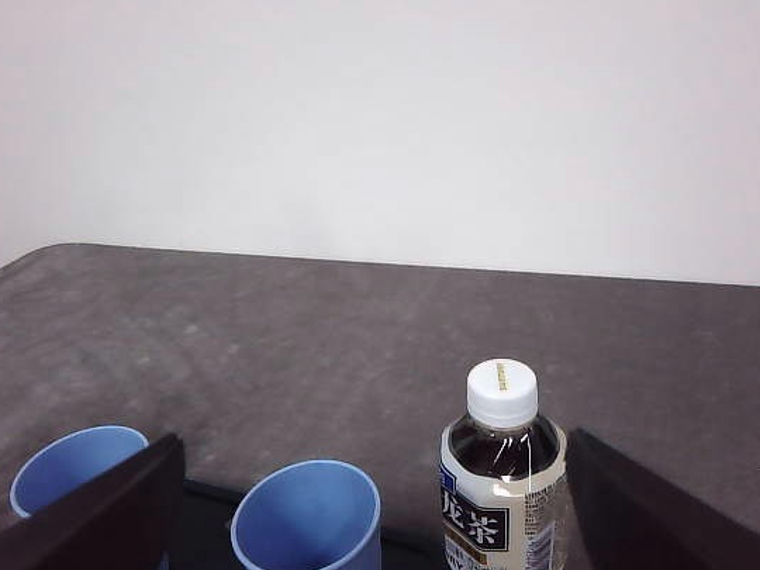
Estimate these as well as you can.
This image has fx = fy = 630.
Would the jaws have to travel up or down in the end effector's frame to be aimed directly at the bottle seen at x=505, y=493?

down

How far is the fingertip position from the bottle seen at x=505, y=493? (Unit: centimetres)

17.0

